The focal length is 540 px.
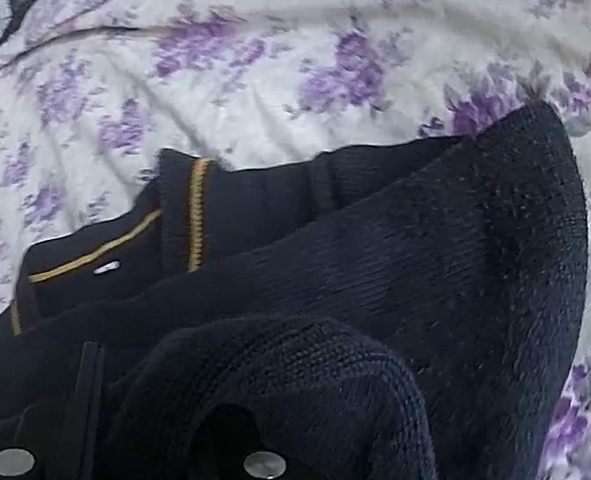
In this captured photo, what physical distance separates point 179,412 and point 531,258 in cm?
8.5

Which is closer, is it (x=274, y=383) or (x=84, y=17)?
(x=274, y=383)

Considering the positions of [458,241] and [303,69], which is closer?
[458,241]

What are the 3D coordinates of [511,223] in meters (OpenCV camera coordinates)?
(0.054, -0.004, 0.125)

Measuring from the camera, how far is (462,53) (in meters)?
0.175

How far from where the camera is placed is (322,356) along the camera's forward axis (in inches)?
4.43

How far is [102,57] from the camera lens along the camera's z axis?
1.148 feet

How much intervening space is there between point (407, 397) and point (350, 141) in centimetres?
11.1

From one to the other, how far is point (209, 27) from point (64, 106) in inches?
6.04

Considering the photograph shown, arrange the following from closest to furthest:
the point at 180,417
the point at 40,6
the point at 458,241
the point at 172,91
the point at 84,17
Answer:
the point at 180,417
the point at 458,241
the point at 172,91
the point at 84,17
the point at 40,6

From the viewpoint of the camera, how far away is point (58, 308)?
0.871ft

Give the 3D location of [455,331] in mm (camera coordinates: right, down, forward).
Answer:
(40, 22, 127)

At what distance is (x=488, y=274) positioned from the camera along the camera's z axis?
0.127m

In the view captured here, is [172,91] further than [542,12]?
Yes

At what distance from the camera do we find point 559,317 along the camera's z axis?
11.1 centimetres

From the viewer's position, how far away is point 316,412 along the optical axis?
0.362ft

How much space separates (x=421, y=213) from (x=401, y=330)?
32 millimetres

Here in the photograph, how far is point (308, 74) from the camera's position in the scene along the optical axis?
0.227 m

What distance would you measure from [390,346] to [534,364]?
42 mm

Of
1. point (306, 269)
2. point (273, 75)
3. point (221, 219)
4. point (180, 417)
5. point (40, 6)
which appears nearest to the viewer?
point (180, 417)

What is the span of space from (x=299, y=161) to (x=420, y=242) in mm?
80

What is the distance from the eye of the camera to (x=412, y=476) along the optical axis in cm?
10.5

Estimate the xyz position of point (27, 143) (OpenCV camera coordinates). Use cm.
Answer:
(-22.0, -8.2, 40.4)
